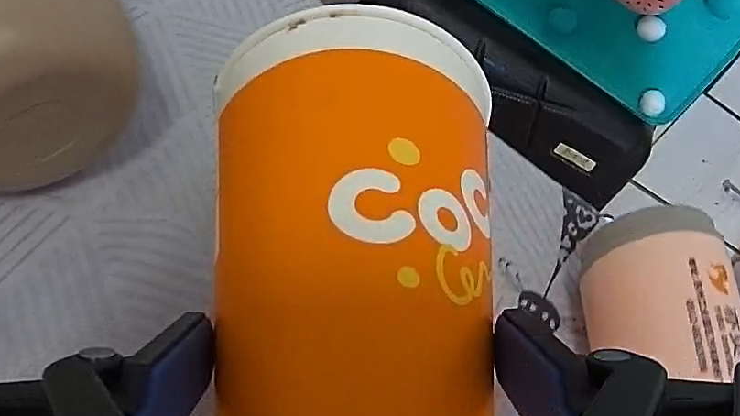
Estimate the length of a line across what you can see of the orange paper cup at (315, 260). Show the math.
Actual span ≈ 5.8 cm
Edges: (216, 262), (490, 258)
Span in the image = √((490 - 216)² + (262 - 258)²) = 274 px
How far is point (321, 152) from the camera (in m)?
0.142
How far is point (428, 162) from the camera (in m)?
0.146
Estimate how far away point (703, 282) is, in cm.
21.5
